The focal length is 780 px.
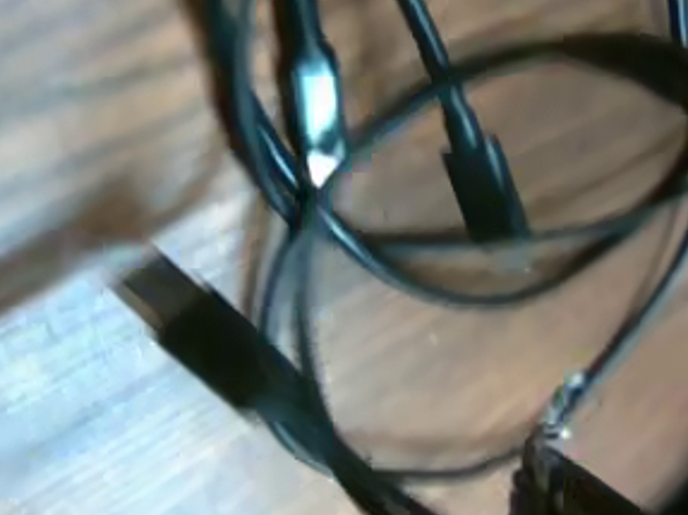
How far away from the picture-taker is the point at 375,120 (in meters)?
0.176

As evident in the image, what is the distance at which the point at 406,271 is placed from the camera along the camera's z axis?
0.207m

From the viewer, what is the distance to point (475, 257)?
22.0 cm

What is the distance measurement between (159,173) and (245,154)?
1.9cm

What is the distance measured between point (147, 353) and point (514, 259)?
11.2 centimetres

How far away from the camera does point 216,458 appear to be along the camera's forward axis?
200 mm

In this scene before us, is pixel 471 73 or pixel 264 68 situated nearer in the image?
pixel 264 68

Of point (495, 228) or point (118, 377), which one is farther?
point (495, 228)

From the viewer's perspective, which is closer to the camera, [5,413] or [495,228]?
[5,413]

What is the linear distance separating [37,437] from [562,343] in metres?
0.173

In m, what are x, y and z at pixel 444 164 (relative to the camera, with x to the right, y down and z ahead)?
(0.024, -0.023, 0.196)

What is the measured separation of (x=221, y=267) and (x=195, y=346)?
21 millimetres

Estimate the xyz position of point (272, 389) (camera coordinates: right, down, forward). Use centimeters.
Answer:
(-1.9, 3.3, 19.9)

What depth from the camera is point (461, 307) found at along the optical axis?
22.8 cm

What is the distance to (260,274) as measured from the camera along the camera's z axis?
0.178 meters

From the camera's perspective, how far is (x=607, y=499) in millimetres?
81

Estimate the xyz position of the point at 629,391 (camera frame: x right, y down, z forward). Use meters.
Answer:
(0.108, 0.051, 0.314)

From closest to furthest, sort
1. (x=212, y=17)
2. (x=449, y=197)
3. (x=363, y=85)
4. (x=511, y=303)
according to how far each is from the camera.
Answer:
(x=212, y=17)
(x=363, y=85)
(x=449, y=197)
(x=511, y=303)

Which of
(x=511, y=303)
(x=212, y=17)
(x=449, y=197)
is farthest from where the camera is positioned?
(x=511, y=303)

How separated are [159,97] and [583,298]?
0.556ft

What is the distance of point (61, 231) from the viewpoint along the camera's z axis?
0.144 m

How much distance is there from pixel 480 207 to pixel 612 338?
0.355 ft

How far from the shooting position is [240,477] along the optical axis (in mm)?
209
